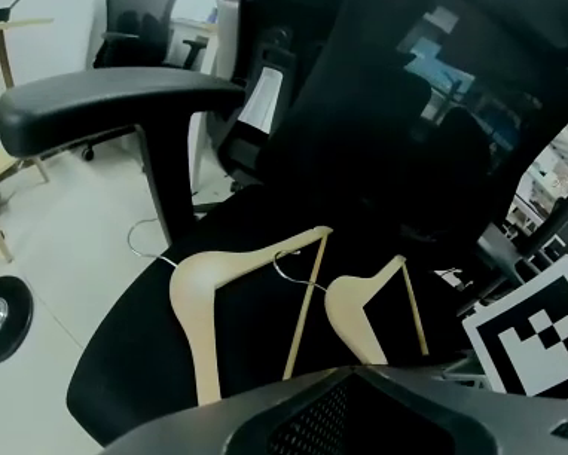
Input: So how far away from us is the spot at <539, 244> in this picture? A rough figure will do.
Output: 359 mm
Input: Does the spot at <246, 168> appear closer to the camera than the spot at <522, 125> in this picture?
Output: nope
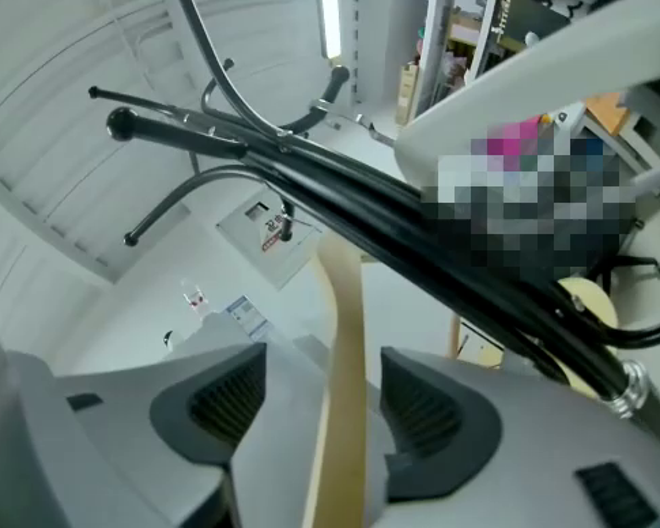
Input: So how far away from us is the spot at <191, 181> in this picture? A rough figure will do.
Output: 197 mm
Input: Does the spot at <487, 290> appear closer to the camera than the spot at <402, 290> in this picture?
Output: yep
